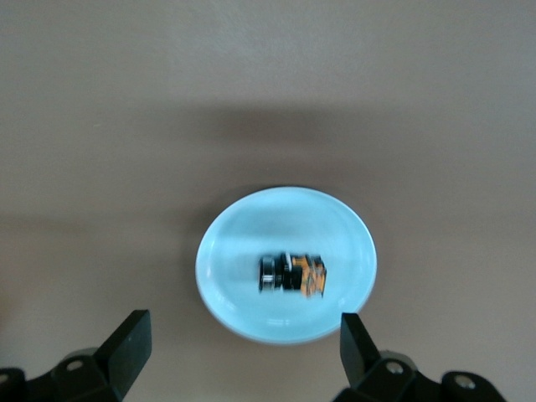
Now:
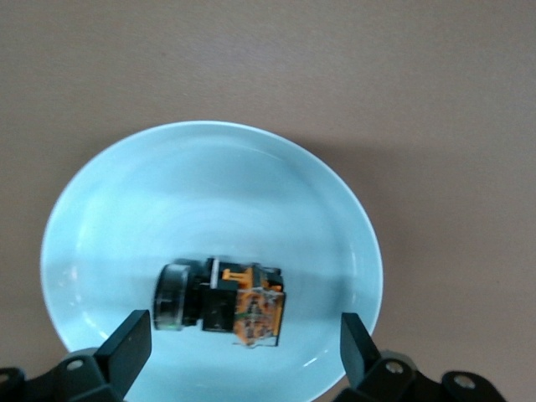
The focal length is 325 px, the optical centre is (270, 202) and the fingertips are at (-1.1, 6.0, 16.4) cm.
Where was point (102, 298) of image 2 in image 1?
[224, 279]
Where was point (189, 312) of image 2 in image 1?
[278, 282]
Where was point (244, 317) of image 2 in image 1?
[306, 283]
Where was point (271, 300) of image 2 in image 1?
[319, 274]
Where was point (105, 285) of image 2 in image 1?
[225, 272]
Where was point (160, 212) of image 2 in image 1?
[252, 231]
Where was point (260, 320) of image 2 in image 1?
[313, 284]
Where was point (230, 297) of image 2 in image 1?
[299, 273]
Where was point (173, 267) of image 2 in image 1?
[265, 259]
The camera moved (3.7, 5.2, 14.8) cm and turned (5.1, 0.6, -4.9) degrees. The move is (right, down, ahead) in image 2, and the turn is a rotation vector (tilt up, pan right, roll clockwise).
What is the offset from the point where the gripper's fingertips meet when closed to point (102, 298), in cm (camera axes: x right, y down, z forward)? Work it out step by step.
In image 1: (224, 279)
Lens distortion: small
With the camera's turn undone = (224, 279) rotated by (-5.1, -0.6, 4.9) degrees = (211, 306)
Shift in x = 211 - 102 = 109 px
Pixels from centre = 211 - 270 = -59 px
Depth = (focal length * move right - pixels from centre * move ahead) / shift = (325 * 3.7 - (-59) * 14.8) / 109 = (1202.5 - (-873.2)) / 109 = 2075.7 / 109 = 19.0 cm
Right of the camera = (x - centre x) * depth / focal length = (102 - 270) * 19.0 / 325 = -9.8 cm
Down from the camera = (y - centre y) * depth / focal length = (298 - 202) * 19.0 / 325 = 5.6 cm
From the fingertips = (right, down, depth) - fingertips = (-9.8, 5.6, 19.0) - (-1.1, 6.0, 16.4) = (-8.7, -0.4, 2.6) cm
Is that point where the fingertips would close? no
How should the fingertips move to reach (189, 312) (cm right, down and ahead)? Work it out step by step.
In image 1: (278, 282)
Lens distortion: small
With the camera's turn undone = (278, 282) rotated by (-5.1, -0.6, 4.9) degrees = (266, 314)
Shift in x = 266 - 189 = 77 px
Pixels from centre = 266 - 270 = -4 px
Depth = (focal length * move right - pixels from centre * move ahead) / shift = (325 * 3.7 - (-4) * 14.8) / 77 = (1202.5 - (-59.2)) / 77 = 1261.7 / 77 = 16.4 cm
Right of the camera = (x - centre x) * depth / focal length = (189 - 270) * 16.4 / 325 = -4.1 cm
Down from the camera = (y - centre y) * depth / focal length = (312 - 202) * 16.4 / 325 = 5.6 cm
From the fingertips = (right, down, depth) - fingertips = (-4.1, 5.6, 16.4) - (-1.1, 6.0, 16.4) = (-3.0, -0.4, 0.0) cm
Is that point where the fingertips would close? maybe
